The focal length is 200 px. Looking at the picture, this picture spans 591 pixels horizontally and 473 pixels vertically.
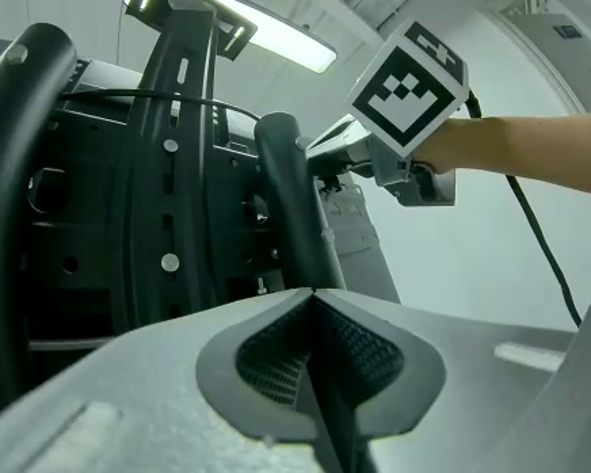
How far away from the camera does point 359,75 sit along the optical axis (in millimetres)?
1215

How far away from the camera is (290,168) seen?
168 mm

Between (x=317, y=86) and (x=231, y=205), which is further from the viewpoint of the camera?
(x=317, y=86)

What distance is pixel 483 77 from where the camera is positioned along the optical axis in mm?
615

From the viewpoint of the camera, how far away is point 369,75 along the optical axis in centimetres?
9.6

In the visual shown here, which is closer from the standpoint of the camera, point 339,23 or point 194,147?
point 194,147

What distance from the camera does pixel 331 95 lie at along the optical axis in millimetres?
1462

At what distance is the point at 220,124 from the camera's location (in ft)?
0.74

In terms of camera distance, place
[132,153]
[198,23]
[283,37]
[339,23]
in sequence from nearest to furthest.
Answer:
[132,153]
[198,23]
[283,37]
[339,23]

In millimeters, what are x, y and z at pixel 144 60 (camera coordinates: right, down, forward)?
(-1111, -1160, 922)

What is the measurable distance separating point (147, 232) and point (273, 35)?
1183 mm

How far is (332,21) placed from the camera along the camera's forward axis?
0.91 metres

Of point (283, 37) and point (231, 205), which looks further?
point (283, 37)

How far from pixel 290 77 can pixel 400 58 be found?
1.81 metres

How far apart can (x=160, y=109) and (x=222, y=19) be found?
1.067 feet

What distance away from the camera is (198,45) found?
167 mm

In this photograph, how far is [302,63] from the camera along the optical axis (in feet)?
3.05

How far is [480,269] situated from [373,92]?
122.4cm

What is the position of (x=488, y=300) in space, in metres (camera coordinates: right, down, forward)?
(0.998, 0.394, 0.838)

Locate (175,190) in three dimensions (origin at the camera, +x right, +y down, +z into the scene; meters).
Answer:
(-0.086, -0.030, 0.134)

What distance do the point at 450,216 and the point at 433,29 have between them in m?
1.22

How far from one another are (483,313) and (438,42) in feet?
4.39

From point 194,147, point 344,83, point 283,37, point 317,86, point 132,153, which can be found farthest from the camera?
point 317,86
